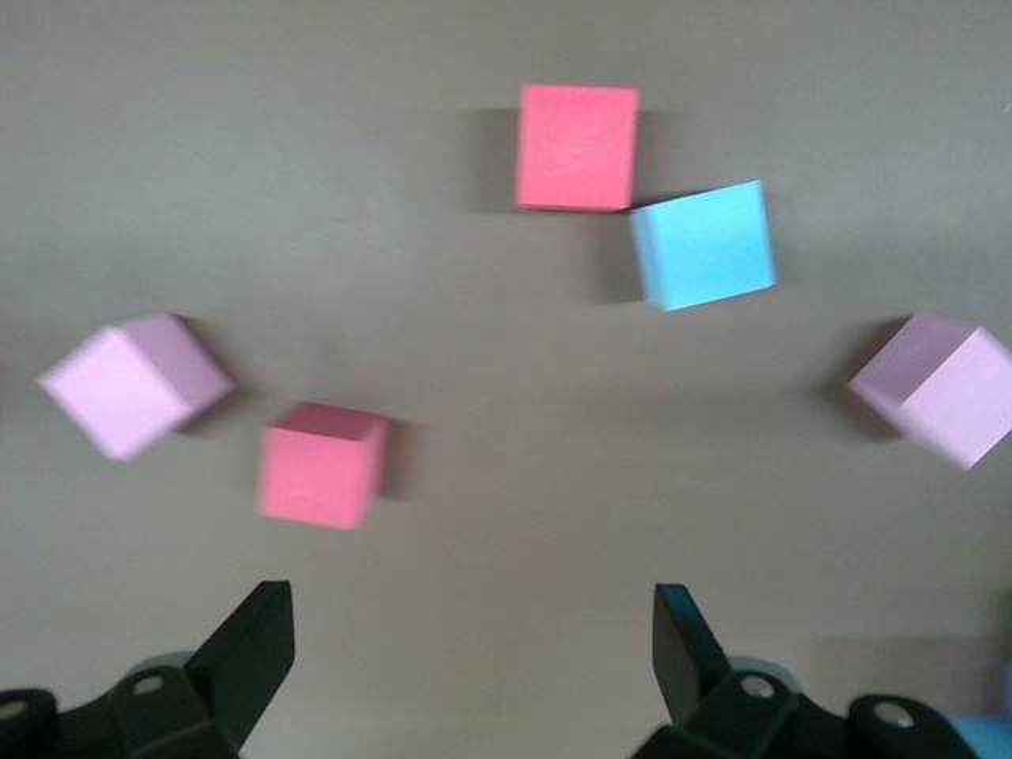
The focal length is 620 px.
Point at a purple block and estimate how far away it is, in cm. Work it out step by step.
Position in the image: (138, 378)
Edge pixels: (96, 333), (171, 428)
Size in pixels = √((171 - 96)² + (428 - 333)²) = 121 px
Physical size ≈ 7.0 cm
Distance = focal length × physical size / size in pixels = 620 × 7.0 / 121 = 35.9 cm
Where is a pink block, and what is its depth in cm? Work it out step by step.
Position in the image: (577, 130)
Edge pixels: (573, 208), (580, 87)
Size in pixels = √((580 - 573)² + (208 - 87)²) = 121 px
Physical size ≈ 6.3 cm
Distance = focal length × physical size / size in pixels = 620 × 6.3 / 121 = 32.3 cm
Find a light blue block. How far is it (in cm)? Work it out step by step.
Position in the image: (701, 244)
Edge pixels: (693, 196), (717, 299)
Size in pixels = √((717 - 693)² + (299 - 196)²) = 106 px
Physical size ≈ 5.8 cm
Distance = focal length × physical size / size in pixels = 620 × 5.8 / 106 = 33.9 cm
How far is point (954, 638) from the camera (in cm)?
46.2
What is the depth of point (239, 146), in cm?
39.0
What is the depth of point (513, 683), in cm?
48.3
